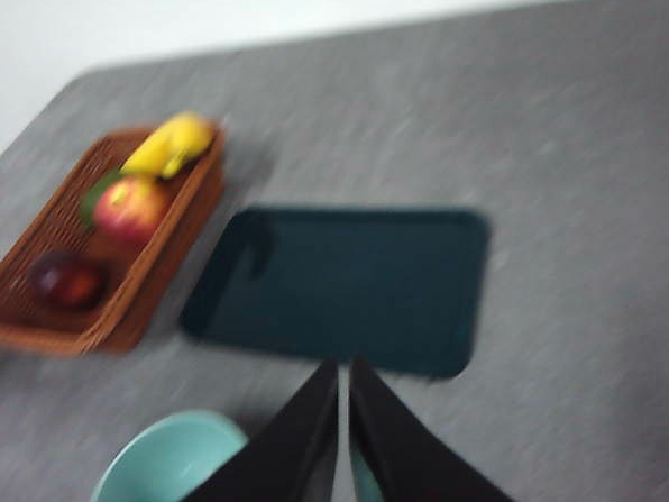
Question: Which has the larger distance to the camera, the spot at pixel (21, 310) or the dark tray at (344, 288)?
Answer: the spot at pixel (21, 310)

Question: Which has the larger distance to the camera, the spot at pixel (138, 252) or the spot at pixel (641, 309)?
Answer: the spot at pixel (138, 252)

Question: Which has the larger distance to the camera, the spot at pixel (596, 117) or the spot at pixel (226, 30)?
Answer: the spot at pixel (226, 30)

